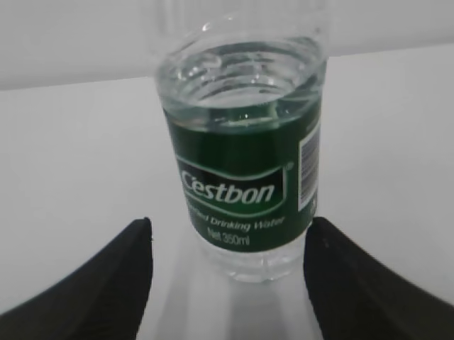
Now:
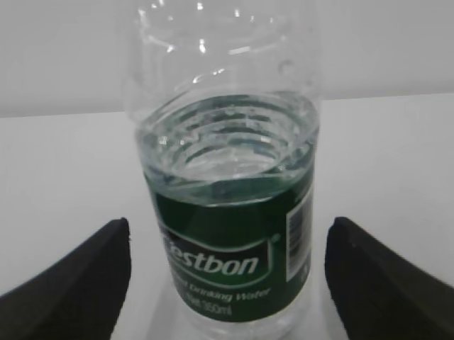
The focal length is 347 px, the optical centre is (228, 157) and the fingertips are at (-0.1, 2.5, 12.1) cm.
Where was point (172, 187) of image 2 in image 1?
[190, 117]
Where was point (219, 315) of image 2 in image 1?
[238, 246]
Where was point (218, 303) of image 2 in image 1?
[238, 234]
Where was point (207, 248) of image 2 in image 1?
[227, 178]
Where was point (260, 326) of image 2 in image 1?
[275, 256]
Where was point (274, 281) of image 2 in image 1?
[288, 209]
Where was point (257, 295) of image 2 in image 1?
[273, 224]
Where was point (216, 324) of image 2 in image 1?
[235, 256]
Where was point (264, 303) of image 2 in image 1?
[279, 232]
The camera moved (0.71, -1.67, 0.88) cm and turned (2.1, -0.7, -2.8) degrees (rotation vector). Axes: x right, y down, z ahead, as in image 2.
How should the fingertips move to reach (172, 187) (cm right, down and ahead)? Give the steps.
Match in image 1: (190, 117)
Lens distortion: small
Without the rotation = (190, 117) rotated by (-2.1, 0.7, 2.8) degrees = (196, 128)
Disparity in y = 128 - 187 = -59 px
Pixels from centre = 128 - 157 = -29 px
Depth = (focal length × move down - pixels from centre × move ahead) / disparity = (347 × (-1.67) - (-29) × 0.88) / (-59) = (-579.49 - (-25.52)) / (-59) = -553.97 / (-59) = 9.4 cm
Right of the camera = (x - centre x) × depth / focal length = (172 - 228) × 9.4 / 347 = -1.5 cm
Down from the camera = (y - centre y) × depth / focal length = (187 - 157) × 9.4 / 347 = 0.8 cm
Offset = (right, down, depth) - fingertips = (-1.5, 0.8, 9.4) - (-0.1, 2.5, 12.1) = (-1.4, -1.7, -2.7) cm
Between the fingers? no
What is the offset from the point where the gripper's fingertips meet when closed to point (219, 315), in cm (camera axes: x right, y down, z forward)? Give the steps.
Match in image 1: (238, 246)
Lens distortion: small
Without the rotation = (238, 246) rotated by (-2.1, 0.7, 2.8) degrees = (238, 260)
Disparity in y = 260 - 315 = -55 px
Pixels from centre = 260 - 157 = 103 px
Depth = (focal length × move down - pixels from centre × move ahead) / disparity = (347 × (-1.67) - 103 × 0.88) / (-55) = (-579.49 - 90.64) / (-55) = -670.13 / (-55) = 12.2 cm
Right of the camera = (x - centre x) × depth / focal length = (219 - 228) × 12.2 / 347 = -0.3 cm
Down from the camera = (y - centre y) × depth / focal length = (315 - 157) × 12.2 / 347 = 5.6 cm
Offset = (right, down, depth) - fingertips = (-0.3, 5.6, 12.2) - (-0.1, 2.5, 12.1) = (-0.2, 3.1, 0.1) cm
Between the fingers? no
